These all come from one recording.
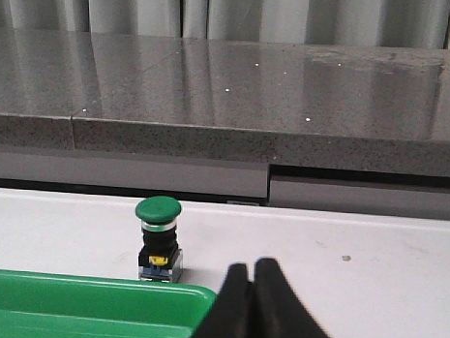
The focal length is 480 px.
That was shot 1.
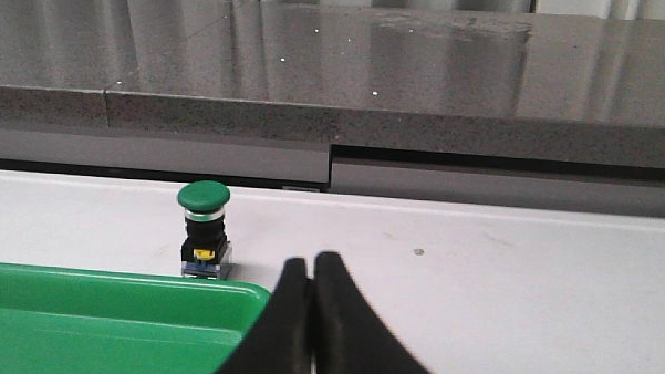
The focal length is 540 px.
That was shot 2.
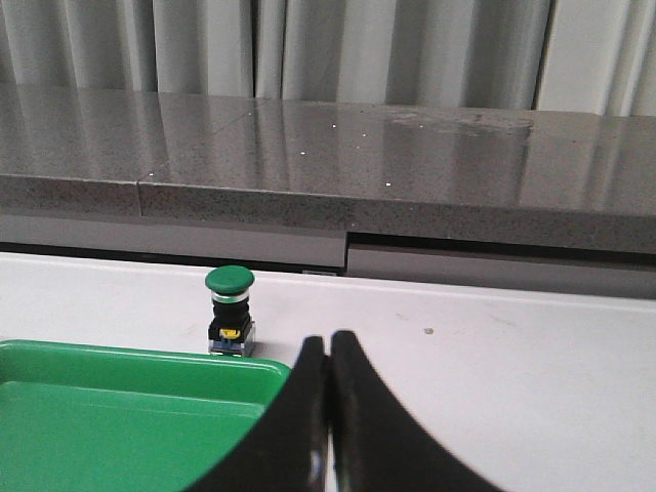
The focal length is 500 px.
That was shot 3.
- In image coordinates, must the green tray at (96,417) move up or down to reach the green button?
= up
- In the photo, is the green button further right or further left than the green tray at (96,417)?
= right
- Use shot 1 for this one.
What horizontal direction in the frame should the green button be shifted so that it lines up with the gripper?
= right
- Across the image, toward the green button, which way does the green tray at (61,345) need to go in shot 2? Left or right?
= right
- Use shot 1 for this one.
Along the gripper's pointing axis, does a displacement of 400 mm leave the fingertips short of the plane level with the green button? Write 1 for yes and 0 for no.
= 0
